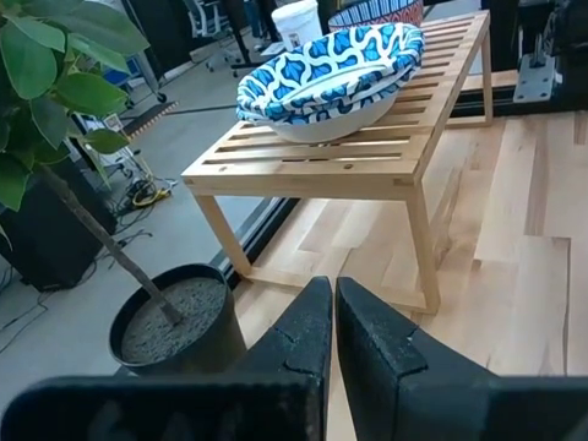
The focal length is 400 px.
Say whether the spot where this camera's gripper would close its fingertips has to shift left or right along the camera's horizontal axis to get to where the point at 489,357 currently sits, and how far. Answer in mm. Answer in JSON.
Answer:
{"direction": "right", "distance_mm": 158}

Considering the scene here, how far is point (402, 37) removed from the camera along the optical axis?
0.376m

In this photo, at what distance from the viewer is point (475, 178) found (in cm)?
53.4

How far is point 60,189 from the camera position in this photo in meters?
0.289

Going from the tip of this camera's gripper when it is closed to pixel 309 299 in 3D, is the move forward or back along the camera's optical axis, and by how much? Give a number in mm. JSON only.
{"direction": "back", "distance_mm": 20}

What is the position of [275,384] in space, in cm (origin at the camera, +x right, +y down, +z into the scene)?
(-0.2, 1.4, 3.5)

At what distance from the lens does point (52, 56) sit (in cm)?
17.2

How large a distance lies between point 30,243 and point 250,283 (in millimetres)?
2130

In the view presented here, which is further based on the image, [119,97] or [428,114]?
[428,114]

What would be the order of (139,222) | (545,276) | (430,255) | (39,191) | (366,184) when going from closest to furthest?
(366,184), (430,255), (545,276), (39,191), (139,222)

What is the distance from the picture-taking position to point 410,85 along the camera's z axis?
42.2 centimetres

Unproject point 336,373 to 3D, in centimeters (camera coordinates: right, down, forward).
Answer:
(4.0, 14.3, 37.0)

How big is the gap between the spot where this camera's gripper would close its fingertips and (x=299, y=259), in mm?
413

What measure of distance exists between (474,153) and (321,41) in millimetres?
288

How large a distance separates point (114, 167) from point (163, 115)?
137.0 centimetres

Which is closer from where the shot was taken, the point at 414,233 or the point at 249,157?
the point at 414,233

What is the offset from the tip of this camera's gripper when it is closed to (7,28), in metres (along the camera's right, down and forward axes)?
(-0.127, -0.098, 0.052)

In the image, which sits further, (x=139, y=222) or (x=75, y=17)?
(x=139, y=222)

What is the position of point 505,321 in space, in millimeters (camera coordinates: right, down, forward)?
(194, 93, 359)

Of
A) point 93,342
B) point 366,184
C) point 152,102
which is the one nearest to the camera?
point 366,184

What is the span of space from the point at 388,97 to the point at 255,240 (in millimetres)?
281

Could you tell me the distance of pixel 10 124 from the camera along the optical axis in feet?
0.683

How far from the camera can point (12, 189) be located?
210mm

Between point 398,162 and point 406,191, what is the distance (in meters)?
0.024

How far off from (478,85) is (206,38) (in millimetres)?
5570

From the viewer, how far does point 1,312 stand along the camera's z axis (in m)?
2.384

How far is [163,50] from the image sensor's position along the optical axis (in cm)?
528.9
